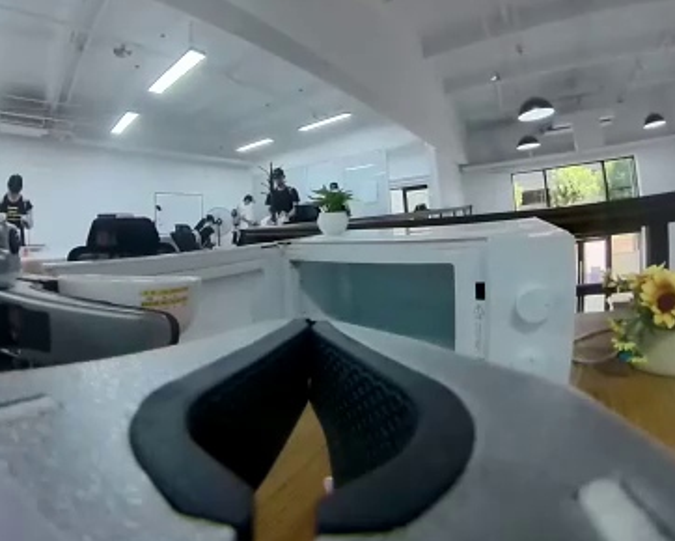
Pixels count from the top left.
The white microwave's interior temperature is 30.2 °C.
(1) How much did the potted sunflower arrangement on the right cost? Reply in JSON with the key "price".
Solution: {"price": "can't tell from the photo"}
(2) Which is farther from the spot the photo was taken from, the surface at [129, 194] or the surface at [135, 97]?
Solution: surface at [129, 194]
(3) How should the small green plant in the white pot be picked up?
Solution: Grip the white pot gently around its sides, keeping it upright and avoiding the leaves.
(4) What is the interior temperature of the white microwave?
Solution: The interior temperature of the white microwave is 30.2 °C.
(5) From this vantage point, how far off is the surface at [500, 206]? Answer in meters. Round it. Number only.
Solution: 5.5
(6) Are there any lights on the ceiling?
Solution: Yes, there are.
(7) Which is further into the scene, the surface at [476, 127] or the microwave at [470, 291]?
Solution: surface at [476, 127]
